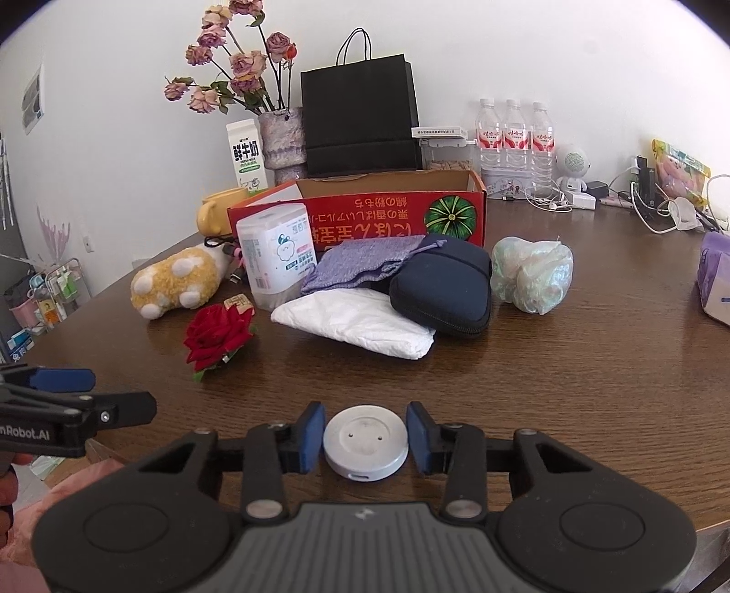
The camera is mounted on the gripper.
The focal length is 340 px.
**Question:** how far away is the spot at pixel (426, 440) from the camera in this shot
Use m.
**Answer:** 0.099m

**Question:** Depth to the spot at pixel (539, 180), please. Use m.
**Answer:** 0.649m

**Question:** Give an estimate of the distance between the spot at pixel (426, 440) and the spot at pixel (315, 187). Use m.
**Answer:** 0.584m

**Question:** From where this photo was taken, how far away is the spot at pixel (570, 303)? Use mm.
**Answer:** 256mm

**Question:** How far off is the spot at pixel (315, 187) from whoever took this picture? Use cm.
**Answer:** 58.9cm

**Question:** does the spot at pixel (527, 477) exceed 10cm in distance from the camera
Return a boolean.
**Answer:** False

